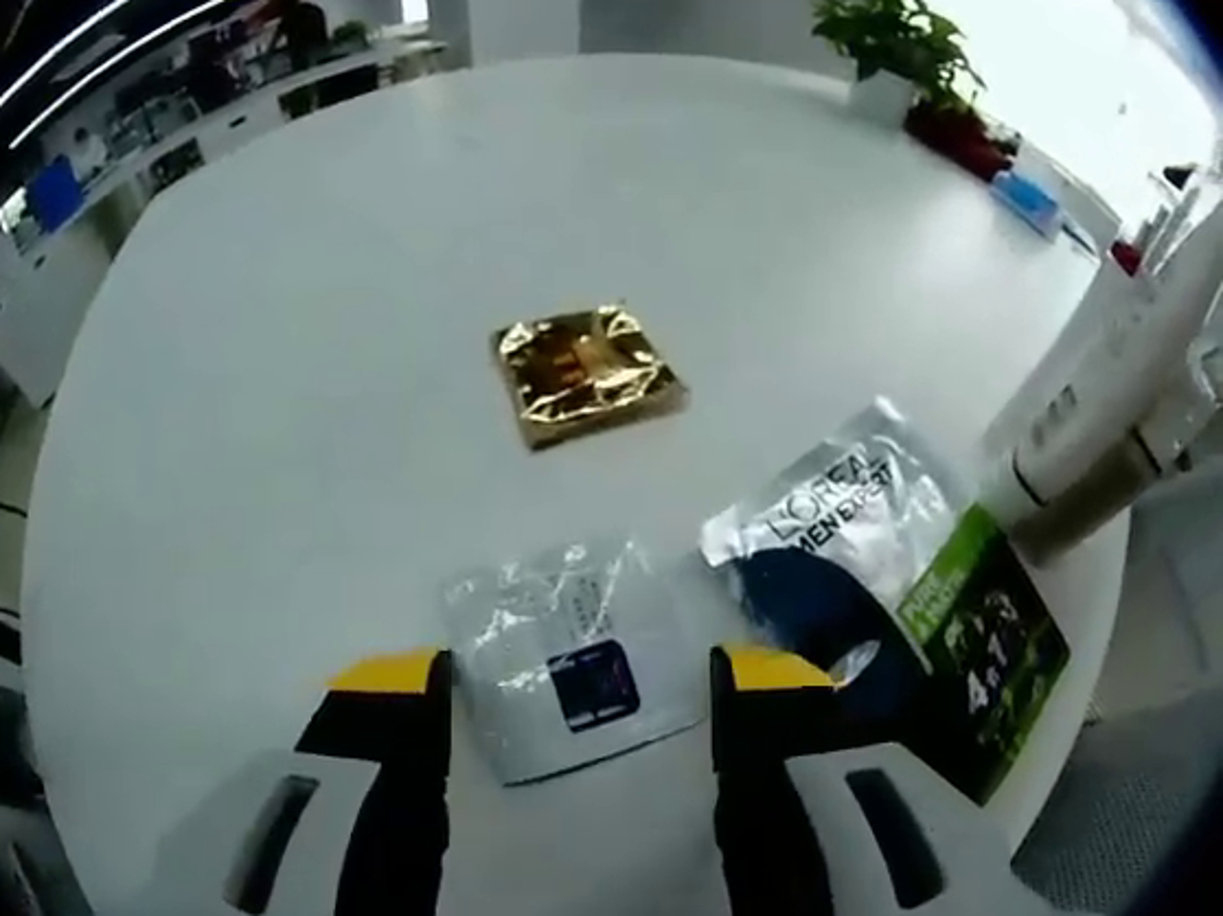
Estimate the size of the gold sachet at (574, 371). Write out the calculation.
Actual size ≈ 6.2 cm
Edges: (509, 391), (654, 348)
Size in the image = sqrt((654 - 509)^2 + (391 - 348)^2) = 151 px
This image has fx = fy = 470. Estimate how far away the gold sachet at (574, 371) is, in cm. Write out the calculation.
Distance from the camera = focal length * actual size / size in the image = 470 * 6.2 / 151 = 19.3 cm
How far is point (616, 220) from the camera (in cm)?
25.0
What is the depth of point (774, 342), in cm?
18.9
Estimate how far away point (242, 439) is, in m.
0.165
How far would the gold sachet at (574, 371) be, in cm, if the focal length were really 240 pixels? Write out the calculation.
Distance from the camera = focal length * actual size / size in the image = 240 * 6.2 / 151 = 9.9 cm
